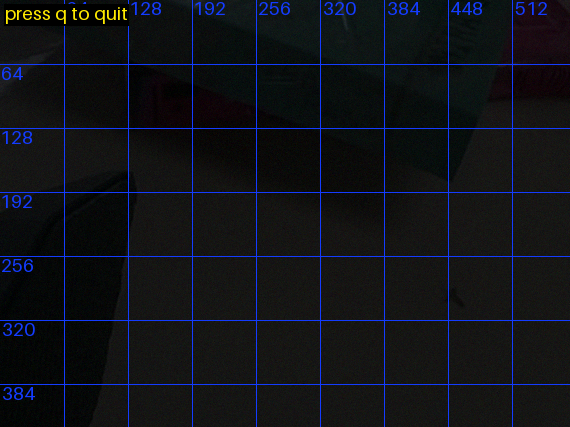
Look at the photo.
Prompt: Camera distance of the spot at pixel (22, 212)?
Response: 8.0 cm

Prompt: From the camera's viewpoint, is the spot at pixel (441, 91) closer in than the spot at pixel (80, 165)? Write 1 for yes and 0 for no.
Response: 1

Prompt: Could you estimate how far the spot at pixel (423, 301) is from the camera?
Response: 23.2 cm

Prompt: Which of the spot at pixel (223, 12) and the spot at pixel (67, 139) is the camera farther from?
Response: the spot at pixel (67, 139)

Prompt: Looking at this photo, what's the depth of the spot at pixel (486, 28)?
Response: 24.7 cm

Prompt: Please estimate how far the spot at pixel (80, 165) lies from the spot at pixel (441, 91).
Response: 13.8 cm

